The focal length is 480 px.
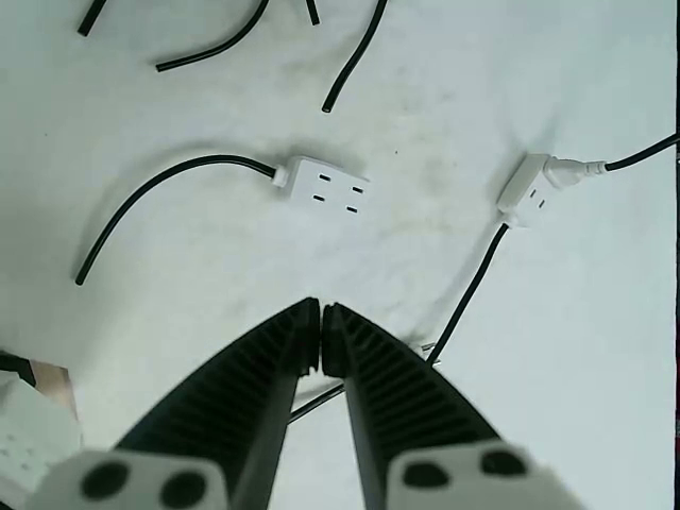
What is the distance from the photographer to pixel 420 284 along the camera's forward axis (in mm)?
324

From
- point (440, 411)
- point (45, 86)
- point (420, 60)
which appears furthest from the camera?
point (420, 60)

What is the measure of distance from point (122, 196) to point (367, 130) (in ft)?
0.464

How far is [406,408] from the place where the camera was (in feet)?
0.305

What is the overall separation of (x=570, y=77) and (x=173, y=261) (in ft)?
0.961

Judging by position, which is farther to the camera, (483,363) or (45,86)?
(483,363)

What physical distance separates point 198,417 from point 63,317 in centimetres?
18.5

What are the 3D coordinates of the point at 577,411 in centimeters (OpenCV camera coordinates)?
(19.8, 13.4, 39.6)

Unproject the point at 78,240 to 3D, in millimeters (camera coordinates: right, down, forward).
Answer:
(-126, -4, 237)

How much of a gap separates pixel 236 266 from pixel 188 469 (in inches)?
7.91

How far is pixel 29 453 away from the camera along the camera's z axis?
6.67 inches

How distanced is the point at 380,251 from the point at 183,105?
0.145 m

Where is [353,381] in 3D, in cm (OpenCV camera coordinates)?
(0.4, 2.9, 10.3)

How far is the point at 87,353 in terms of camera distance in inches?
9.68

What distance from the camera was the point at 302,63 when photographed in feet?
0.884

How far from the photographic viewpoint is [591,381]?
1.303 feet

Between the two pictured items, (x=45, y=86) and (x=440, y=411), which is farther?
(x=45, y=86)

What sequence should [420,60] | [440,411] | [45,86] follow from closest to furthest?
[440,411], [45,86], [420,60]

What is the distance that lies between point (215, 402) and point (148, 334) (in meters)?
0.180

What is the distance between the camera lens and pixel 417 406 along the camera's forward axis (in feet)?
0.306

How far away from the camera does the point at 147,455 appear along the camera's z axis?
78mm

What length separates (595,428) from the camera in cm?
40.8

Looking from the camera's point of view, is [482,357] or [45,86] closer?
[45,86]
